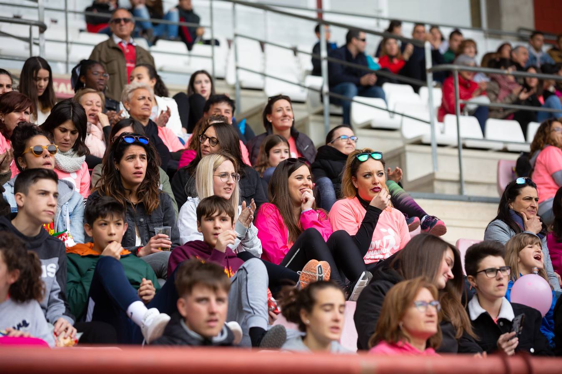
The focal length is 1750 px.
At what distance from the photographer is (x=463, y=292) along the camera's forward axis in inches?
337

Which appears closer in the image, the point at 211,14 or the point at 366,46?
the point at 211,14

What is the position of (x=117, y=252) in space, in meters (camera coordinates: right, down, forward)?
(-0.74, 0.29, 7.86)

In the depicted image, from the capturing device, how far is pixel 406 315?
6855 mm

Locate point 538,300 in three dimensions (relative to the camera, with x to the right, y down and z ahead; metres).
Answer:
(1.35, 0.59, 9.13)

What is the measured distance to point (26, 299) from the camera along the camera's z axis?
696 centimetres

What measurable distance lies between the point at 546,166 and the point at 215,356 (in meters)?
10.00

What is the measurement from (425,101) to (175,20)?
130 inches

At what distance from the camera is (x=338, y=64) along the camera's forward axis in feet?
57.2

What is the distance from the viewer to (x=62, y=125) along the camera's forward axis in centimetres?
1072

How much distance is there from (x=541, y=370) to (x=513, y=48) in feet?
53.3

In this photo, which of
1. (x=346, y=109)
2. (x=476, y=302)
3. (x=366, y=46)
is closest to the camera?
(x=476, y=302)

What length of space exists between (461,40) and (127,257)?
13.1 meters

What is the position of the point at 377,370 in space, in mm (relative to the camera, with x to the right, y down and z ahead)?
(231, 442, 4195)

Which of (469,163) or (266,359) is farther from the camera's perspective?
(469,163)

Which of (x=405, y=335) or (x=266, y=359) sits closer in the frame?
(x=266, y=359)

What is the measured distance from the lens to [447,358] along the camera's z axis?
4426 mm

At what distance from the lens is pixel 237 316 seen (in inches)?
308

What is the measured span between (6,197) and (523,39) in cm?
1635

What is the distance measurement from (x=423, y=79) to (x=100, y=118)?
22.7ft

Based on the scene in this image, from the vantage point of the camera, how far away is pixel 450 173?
14.8 meters

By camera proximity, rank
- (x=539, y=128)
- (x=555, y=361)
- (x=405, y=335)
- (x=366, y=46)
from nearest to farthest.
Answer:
(x=555, y=361) → (x=405, y=335) → (x=539, y=128) → (x=366, y=46)

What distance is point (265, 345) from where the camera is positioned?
23.0 feet
